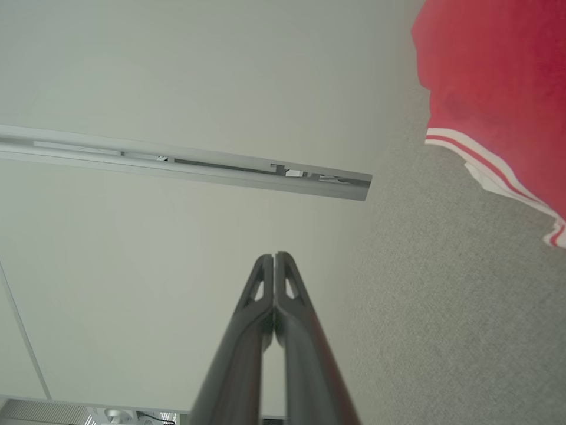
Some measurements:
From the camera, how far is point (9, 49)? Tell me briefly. Point (9, 49) sits about 0.603 m away.
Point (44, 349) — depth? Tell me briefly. Somewhere near 0.968 m.
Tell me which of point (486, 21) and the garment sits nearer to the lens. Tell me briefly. Looks like the garment.
